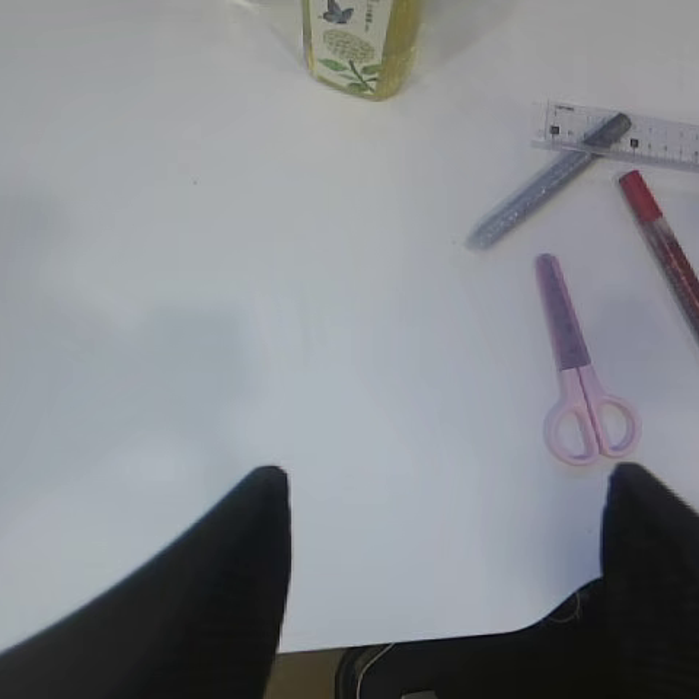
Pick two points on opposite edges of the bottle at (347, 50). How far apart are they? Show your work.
True size ≈ 6.0 cm
Endpoints: (305, 50), (414, 50)
Size in pixels = 414 - 305 = 109 px
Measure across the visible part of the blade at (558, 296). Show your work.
True size ≈ 6.7 cm
Endpoints: (549, 256), (575, 368)
Size in pixels = sqrt((575 - 549)^2 + (368 - 256)^2) = 115 px
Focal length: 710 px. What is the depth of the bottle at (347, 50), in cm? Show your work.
Distance = focal length * true size / size in pixels = 710 * 6.0 / 109 = 39.1 cm
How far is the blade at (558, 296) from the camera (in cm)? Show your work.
Distance = focal length * true size / size in pixels = 710 * 6.7 / 115 = 41.4 cm
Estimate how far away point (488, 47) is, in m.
0.447
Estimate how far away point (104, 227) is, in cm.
38.9
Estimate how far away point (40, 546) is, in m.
0.351
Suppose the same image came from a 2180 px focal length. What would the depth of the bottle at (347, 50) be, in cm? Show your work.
Distance = focal length * true size / size in pixels = 2180 * 6.0 / 109 = 120.0 cm
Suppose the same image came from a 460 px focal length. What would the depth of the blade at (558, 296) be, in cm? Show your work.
Distance = focal length * true size / size in pixels = 460 * 6.7 / 115 = 26.8 cm
